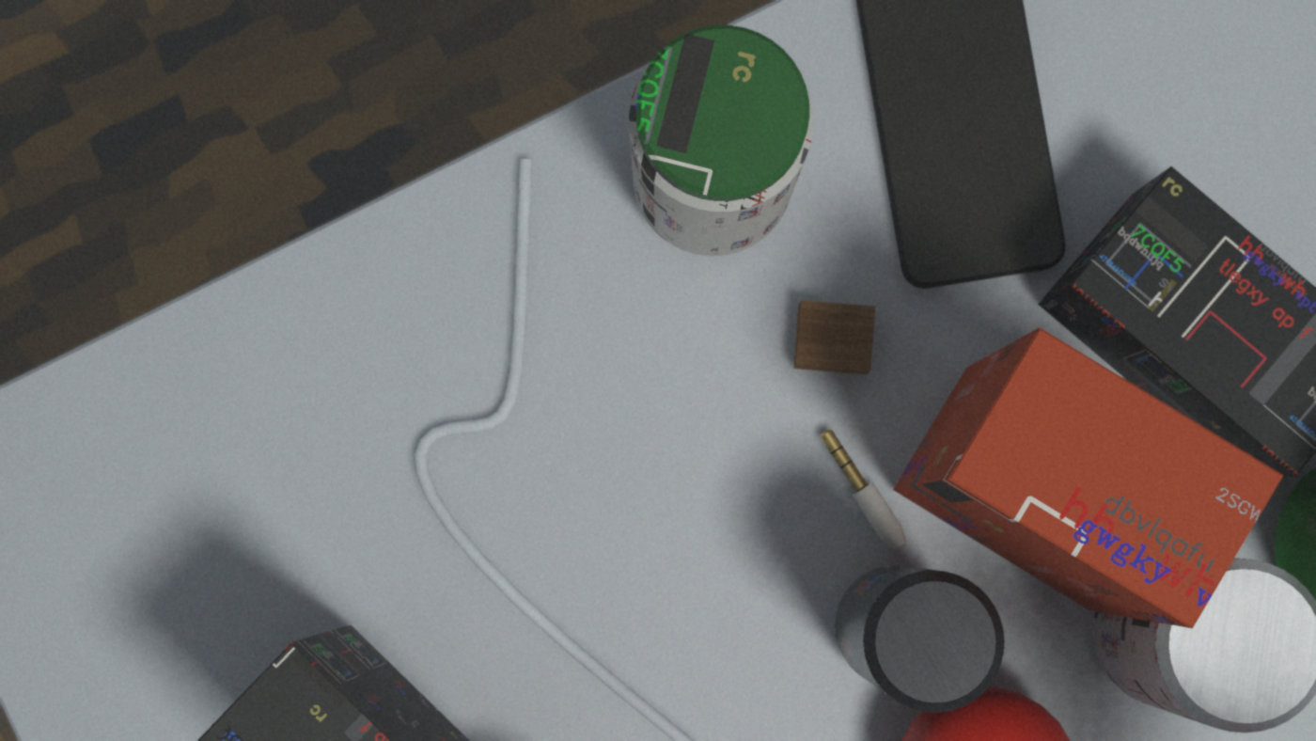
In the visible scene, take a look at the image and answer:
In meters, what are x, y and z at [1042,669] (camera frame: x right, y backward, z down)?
(0.169, -0.889, 0.131)

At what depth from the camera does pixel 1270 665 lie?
768 mm

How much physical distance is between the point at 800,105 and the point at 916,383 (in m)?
0.19

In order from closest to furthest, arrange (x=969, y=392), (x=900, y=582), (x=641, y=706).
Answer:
1. (x=900, y=582)
2. (x=969, y=392)
3. (x=641, y=706)

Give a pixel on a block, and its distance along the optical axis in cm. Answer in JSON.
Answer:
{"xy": [834, 337], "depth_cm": 88.3}

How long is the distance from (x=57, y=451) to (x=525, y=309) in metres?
0.22

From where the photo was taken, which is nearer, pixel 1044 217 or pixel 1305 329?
pixel 1305 329

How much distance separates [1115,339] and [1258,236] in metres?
0.10

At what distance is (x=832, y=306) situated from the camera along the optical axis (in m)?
0.88

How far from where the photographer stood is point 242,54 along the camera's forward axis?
5.738ft

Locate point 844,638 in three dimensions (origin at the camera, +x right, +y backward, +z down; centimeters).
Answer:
(7.8, -84.2, 11.1)

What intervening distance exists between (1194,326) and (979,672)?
17.9cm

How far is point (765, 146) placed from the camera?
0.76 metres

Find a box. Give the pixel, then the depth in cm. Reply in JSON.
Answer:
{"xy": [1199, 319], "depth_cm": 82.8}

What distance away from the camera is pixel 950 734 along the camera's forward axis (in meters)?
0.83

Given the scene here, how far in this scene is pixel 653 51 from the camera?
174.9 centimetres

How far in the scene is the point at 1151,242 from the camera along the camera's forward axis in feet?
2.73

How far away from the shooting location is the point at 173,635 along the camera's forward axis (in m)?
0.89
